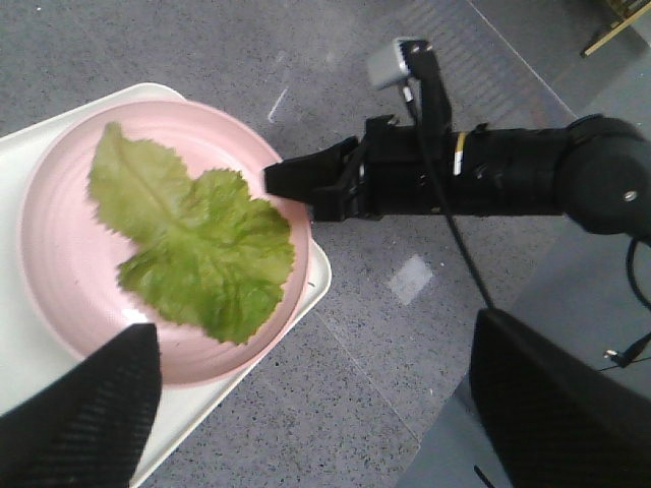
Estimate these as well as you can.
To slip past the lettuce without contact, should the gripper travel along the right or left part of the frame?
right
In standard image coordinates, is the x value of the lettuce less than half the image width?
yes
